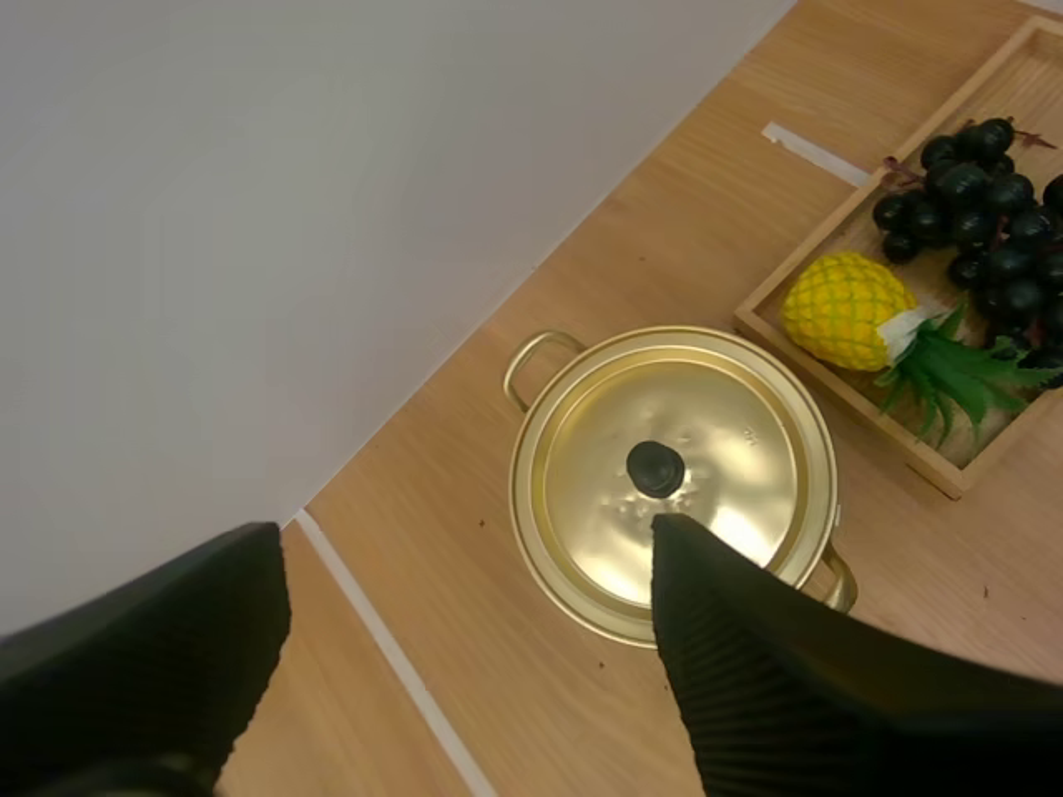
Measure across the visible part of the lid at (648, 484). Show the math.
True size ≈ 17.1 cm
Opposite edges: (519, 537), (821, 415)
Size in pixels = √((821 − 519)² + (537 − 415)²) = 326 px
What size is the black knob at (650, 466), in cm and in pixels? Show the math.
True size ≈ 3.1 cm
Opposite edges: (629, 456), (681, 482)
Size in pixels = √((681 − 629)² + (482 − 456)²) = 58 px
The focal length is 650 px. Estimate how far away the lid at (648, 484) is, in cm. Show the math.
Depth = focal length × true size / size in pixels = 650 × 17.1 / 326 = 34.1 cm
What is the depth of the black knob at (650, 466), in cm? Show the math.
Depth = focal length × true size / size in pixels = 650 × 3.1 / 58 = 34.7 cm
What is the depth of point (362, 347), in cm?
43.1
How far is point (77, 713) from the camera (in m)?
0.068
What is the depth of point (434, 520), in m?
0.462
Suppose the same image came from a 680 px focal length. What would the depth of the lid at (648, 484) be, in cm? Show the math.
Depth = focal length × true size / size in pixels = 680 × 17.1 / 326 = 35.7 cm
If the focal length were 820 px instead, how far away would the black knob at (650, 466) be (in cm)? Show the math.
Depth = focal length × true size / size in pixels = 820 × 3.1 / 58 = 43.8 cm
